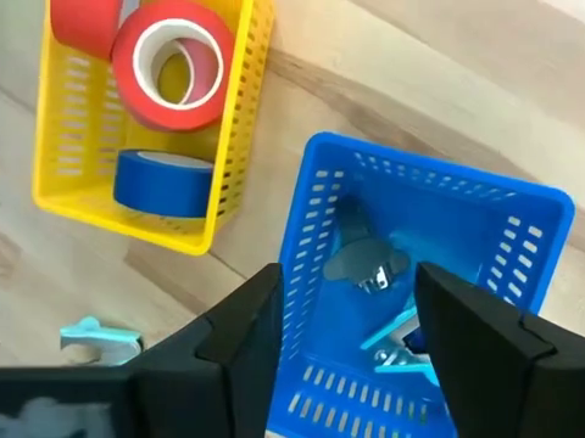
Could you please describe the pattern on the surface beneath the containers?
It has a wood-grain pattern in light and darker brown tones.
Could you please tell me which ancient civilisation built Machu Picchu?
The Inca civilisation
Tell which is farther away: the spot at pixel column 143, row 324 or the blue basket at column 312, row 231. Reply in plain English.
I'd go with the spot at pixel column 143, row 324.
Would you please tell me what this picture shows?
A dark gripper is positioned over a blue basket holding a few small items, next to a yellow basket with rolls of tape on a wooden surface.
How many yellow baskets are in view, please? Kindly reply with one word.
One
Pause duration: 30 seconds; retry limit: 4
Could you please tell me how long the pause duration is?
The pause duration is 30 seconds.
